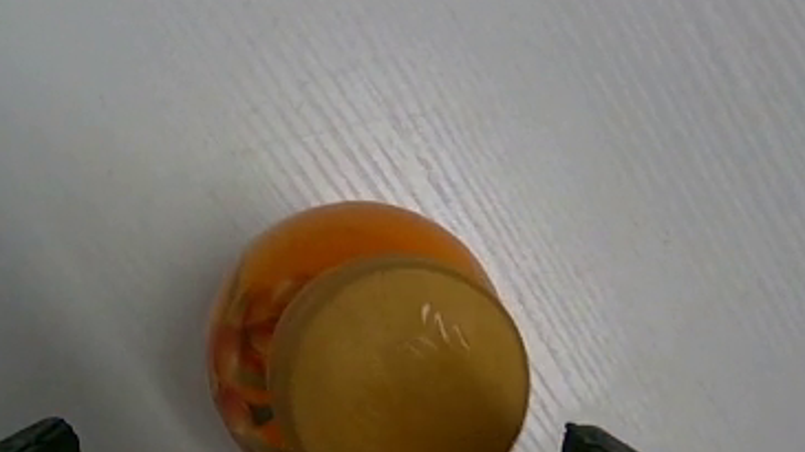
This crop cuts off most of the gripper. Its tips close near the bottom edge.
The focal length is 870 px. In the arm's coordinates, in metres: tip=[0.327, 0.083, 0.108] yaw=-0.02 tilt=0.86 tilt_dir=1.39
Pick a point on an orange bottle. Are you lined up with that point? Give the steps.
Orange bottle: at (367, 353)
Where the gripper would land if lowered straight down: (316, 442)
Error right in the image ≈ 0.004 m
Error up in the image ≈ 0.017 m
Image right, in the arm's axes = (cos(yaw), sin(yaw)) = (cos(-0.02), sin(-0.02)) = (1.000, -0.020)
Image up, in the arm's axes = (-sin(yaw), cos(yaw)) = (0.020, 1.000)
Move = error right · image right + error up · image up = 0.004 · (1.000, -0.020) + 0.017 · (0.020, 1.000) = (0.004, 0.017) m
Goal = tip + move = (0.327, 0.083) + (0.004, 0.017) = (0.331, 0.100) m
Distance to move = √(0.004² + 0.017²) = 0.017 m
Lined up (within 0.02 m)? 0.017 < 0.02, so yes
